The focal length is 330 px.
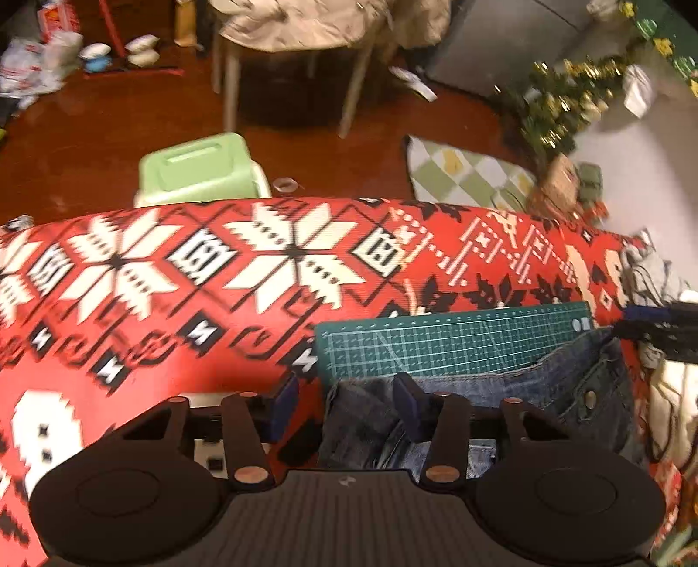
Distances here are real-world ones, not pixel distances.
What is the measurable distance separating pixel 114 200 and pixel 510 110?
1524mm

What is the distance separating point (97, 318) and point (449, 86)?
1.540 metres

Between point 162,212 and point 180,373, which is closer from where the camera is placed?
point 180,373

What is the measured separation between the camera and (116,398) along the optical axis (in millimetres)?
158

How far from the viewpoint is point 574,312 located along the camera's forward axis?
279mm

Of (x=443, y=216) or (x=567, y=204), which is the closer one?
(x=443, y=216)

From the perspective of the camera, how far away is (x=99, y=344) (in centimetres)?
16.4

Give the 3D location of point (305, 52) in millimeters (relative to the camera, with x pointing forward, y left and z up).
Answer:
(1028, 180, 1041)

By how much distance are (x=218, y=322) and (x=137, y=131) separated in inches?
38.94

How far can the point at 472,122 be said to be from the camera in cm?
112.4

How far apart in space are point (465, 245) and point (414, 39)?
782mm

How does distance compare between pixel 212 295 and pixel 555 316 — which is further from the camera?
pixel 555 316

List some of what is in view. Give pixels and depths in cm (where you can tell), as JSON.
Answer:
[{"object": "red patterned cloth", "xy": [262, 270], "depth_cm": 21.0}, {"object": "denim garment", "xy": [514, 393]}, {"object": "green cutting mat", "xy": [453, 340], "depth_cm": 23.0}]

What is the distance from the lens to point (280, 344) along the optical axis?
0.199 metres

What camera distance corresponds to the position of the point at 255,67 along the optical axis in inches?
37.08

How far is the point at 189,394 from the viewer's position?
0.570ft

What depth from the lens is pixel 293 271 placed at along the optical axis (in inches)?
8.49

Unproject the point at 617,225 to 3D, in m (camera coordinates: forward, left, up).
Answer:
(0.894, -1.025, 0.306)
